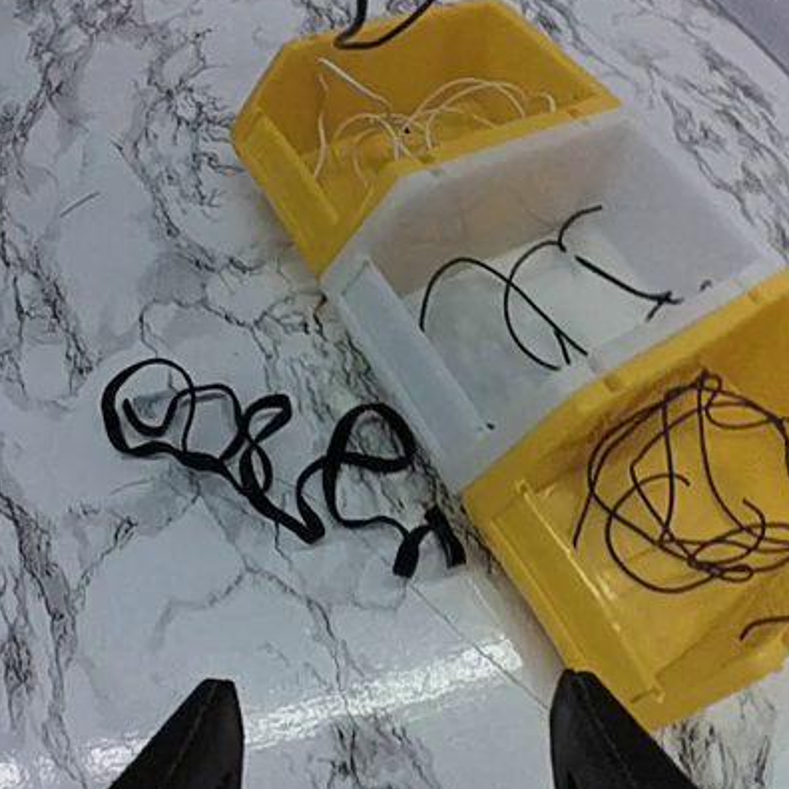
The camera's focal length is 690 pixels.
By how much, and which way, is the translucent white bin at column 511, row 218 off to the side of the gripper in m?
0.060 meters to the right

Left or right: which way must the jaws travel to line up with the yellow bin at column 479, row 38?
right

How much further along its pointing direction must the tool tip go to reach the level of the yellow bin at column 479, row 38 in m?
about 0.377 meters

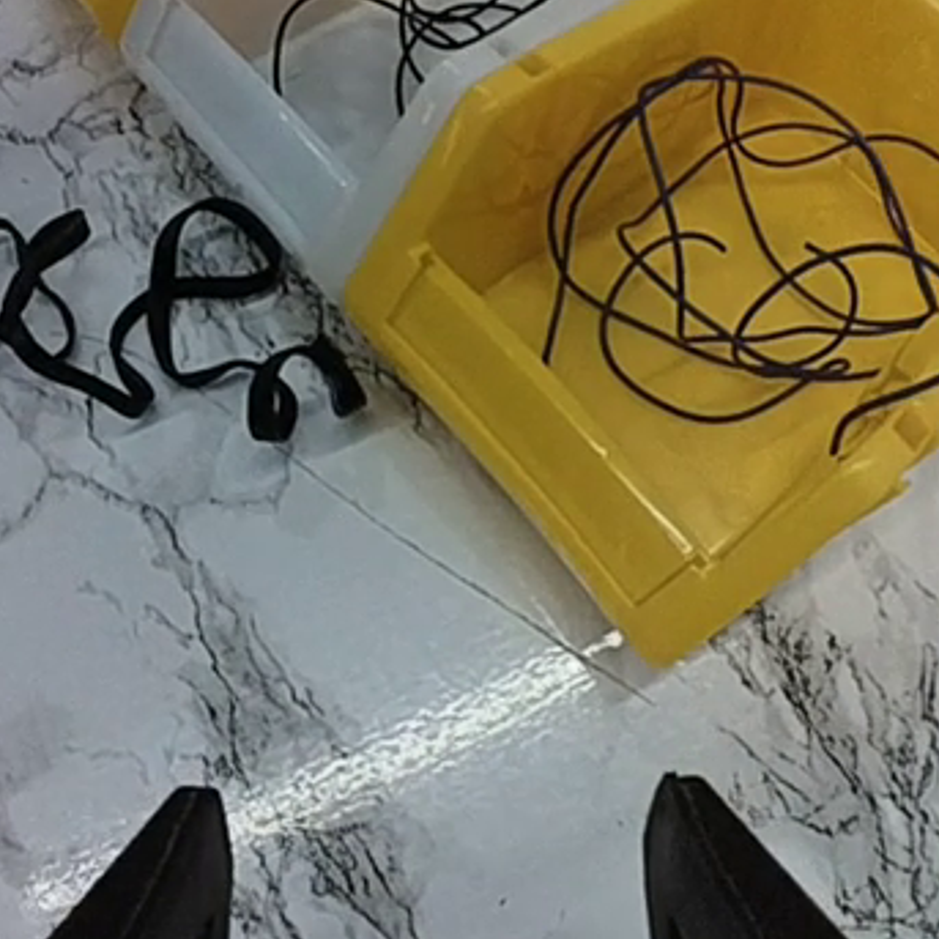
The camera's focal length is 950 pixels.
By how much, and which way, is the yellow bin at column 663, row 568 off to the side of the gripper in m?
0.049 meters to the right

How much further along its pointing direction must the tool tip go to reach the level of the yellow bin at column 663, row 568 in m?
about 0.093 meters

